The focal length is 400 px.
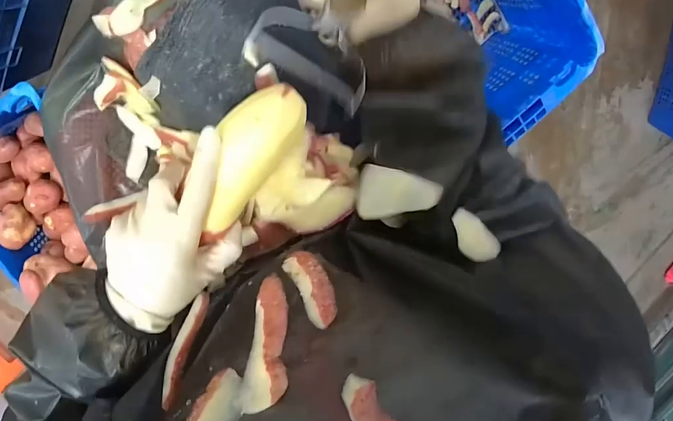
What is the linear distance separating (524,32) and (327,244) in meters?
0.61

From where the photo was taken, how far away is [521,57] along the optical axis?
0.62m

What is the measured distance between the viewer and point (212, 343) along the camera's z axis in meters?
0.27

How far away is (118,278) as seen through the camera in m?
0.27

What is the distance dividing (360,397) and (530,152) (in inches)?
34.87

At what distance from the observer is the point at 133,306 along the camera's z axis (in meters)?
0.27

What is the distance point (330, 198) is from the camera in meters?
0.34

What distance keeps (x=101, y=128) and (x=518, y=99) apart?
563 millimetres

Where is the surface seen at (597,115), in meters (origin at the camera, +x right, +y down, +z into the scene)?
(0.683, -0.193, 0.852)

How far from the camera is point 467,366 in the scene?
18.2cm

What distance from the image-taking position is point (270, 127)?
26.8 cm

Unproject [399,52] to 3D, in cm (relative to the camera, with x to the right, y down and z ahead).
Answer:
(4.8, -10.7, 26.5)

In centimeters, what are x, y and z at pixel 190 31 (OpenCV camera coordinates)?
(-11.7, -14.6, 29.1)

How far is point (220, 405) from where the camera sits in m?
0.23

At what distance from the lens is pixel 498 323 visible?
7.64 inches
